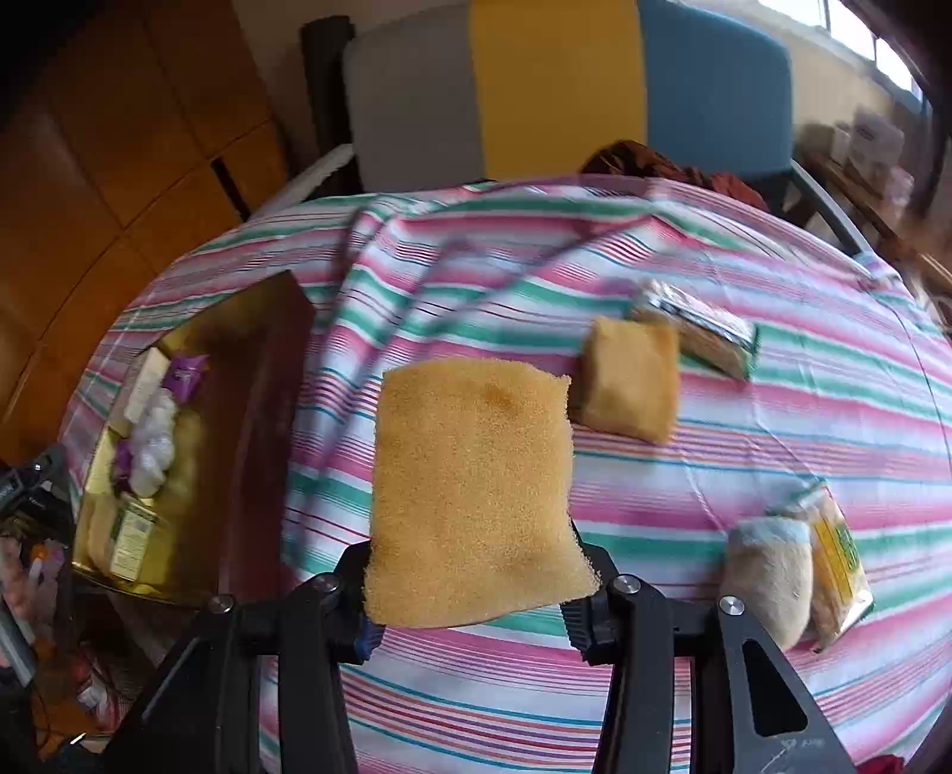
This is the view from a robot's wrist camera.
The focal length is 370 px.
What is the position of the yellow sponge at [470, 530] expressed in the camera frame? Axes: x right, y down, z forward. Answer in cm.
=> (-0.1, 2.7, 8.3)
